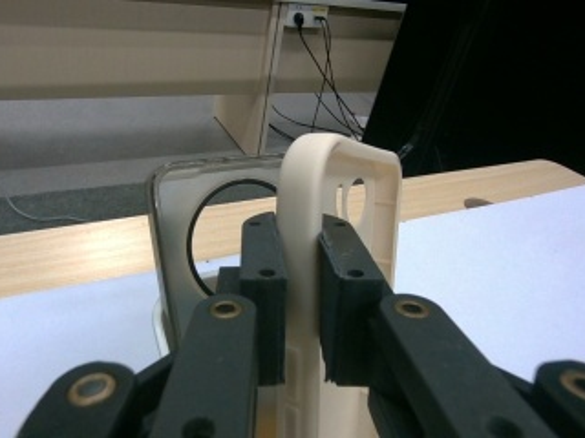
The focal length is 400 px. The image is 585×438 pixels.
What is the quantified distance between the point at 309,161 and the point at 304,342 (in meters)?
0.045

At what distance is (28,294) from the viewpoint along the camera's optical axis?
0.252 meters

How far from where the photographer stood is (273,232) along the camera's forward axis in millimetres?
100

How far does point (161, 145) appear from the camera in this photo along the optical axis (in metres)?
1.840

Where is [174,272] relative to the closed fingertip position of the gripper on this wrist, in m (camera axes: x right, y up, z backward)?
(-0.044, -0.012, -0.028)

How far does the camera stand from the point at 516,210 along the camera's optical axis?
46.2 centimetres

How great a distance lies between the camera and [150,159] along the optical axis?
1.721m

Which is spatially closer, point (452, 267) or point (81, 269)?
point (81, 269)

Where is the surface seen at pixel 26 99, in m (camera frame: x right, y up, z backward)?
(-0.901, 0.406, -1.269)

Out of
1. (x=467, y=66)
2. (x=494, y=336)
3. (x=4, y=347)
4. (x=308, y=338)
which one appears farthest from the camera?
(x=467, y=66)

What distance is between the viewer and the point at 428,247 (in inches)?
14.73

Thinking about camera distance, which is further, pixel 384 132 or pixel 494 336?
pixel 384 132

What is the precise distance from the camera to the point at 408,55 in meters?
1.377

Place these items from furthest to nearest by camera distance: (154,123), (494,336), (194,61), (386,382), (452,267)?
(154,123), (194,61), (452,267), (494,336), (386,382)

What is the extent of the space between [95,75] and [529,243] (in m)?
1.395

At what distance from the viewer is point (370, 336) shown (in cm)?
7.9

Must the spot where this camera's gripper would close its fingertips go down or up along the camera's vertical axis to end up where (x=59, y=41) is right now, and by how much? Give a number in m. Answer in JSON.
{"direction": "up", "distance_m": 0.581}

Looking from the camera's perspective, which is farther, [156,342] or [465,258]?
[465,258]

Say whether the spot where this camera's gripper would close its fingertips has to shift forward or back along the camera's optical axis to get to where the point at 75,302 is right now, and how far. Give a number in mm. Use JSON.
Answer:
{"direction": "forward", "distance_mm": 141}

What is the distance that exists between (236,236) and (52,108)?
6.815 ft

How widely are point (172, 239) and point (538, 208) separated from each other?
46.2 cm

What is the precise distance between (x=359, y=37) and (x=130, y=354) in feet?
5.544

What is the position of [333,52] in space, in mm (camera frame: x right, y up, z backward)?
(165, 686, -1643)

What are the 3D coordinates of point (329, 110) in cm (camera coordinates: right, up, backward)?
(18.4, 54.8, -202.3)

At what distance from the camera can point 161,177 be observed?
0.460 ft

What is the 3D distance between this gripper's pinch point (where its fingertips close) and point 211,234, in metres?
0.266

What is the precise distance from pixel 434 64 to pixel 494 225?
44.52 inches
